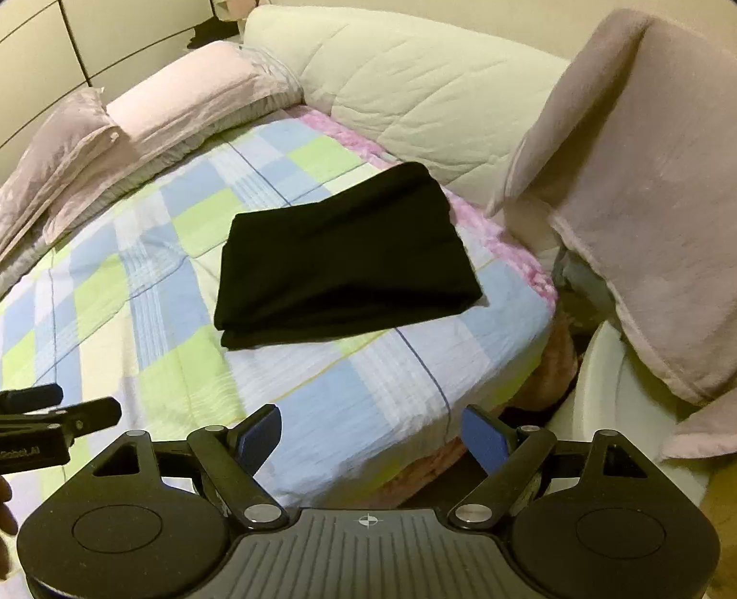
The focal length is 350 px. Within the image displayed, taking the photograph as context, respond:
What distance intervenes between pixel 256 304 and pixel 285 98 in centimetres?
68.5

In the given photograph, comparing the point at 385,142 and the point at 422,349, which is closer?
the point at 422,349

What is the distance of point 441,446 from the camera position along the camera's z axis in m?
0.464

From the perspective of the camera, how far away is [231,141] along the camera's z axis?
33.20 inches

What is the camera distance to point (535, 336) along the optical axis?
45.8cm

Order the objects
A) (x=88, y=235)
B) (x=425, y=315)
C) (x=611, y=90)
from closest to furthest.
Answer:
(x=611, y=90) → (x=425, y=315) → (x=88, y=235)

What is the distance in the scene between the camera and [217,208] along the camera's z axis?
0.679 metres

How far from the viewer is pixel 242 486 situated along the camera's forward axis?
0.062m

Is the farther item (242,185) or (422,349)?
(242,185)

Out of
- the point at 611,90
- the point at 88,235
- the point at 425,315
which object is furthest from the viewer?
the point at 88,235

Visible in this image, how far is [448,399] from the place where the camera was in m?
0.414

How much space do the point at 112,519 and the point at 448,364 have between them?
42.7 centimetres

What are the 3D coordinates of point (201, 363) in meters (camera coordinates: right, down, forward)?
(-0.245, 0.092, 0.475)

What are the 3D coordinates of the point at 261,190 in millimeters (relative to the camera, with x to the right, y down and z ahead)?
(-221, -227, 691)

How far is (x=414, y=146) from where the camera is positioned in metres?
0.655

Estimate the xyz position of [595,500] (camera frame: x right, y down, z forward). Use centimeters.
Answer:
(4.4, 3.8, 5.0)

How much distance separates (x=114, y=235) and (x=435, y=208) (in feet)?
2.395

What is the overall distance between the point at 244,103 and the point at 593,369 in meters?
0.967

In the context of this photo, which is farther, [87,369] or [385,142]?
[385,142]

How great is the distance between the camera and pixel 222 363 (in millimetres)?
472

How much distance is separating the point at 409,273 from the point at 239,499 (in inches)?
17.57

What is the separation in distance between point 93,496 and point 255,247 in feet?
1.732

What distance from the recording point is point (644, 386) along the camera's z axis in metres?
0.380
